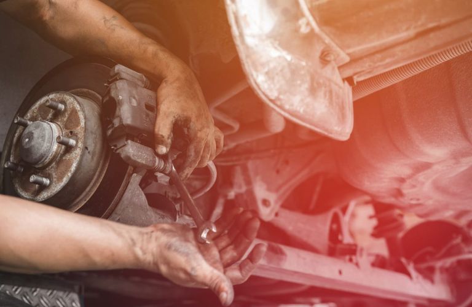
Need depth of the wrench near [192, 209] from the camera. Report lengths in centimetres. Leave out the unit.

83.8

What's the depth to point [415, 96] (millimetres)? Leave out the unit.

962

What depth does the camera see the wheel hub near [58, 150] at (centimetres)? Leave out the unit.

82.6

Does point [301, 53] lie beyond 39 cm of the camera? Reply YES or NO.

YES

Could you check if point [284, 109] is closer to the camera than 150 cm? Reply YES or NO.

YES

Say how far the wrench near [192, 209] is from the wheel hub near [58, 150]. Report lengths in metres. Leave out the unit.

0.205

